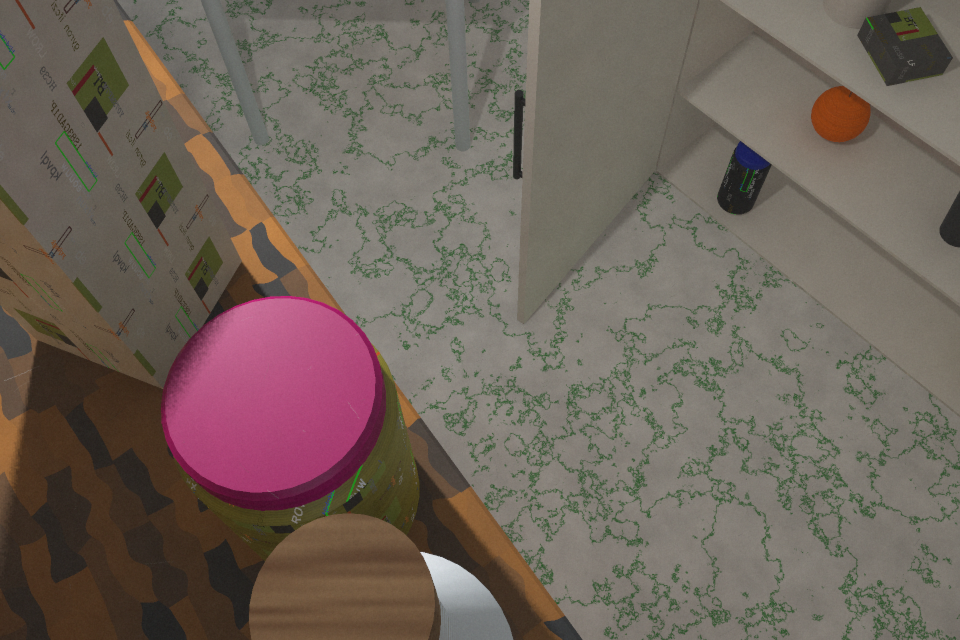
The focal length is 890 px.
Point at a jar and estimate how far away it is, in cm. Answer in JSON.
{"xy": [288, 421], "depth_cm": 27.8}
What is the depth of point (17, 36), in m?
0.263
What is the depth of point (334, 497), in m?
0.285
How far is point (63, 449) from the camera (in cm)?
40.1
